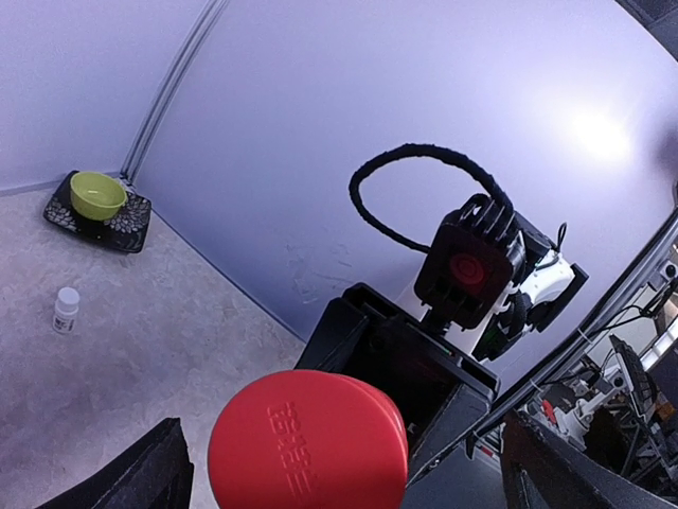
* **point <165, 384> camera distance:** 45cm.
* **closer one (point <307, 443>, point <525, 192>):** Point <307, 443>.
* **point <102, 495> compared to point <632, 270>, nearer:** Point <102, 495>.
* **direct distance point <102, 495>–point <398, 97>:** 69cm.
* **point <398, 97> depth estimate:** 63cm.
